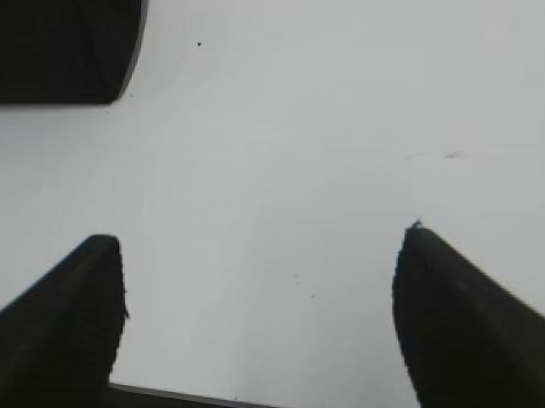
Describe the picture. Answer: A mostly bare, pale white surface with a few small marks, a dark object at the top left, and two dark gripper fingers at the lower corners.
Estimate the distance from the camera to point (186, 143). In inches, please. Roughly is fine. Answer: 16
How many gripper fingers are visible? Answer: Two
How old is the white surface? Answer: Can't tell from the photo
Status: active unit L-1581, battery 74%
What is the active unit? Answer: The active unit is L-1581.
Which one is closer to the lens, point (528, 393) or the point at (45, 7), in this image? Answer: point (528, 393)
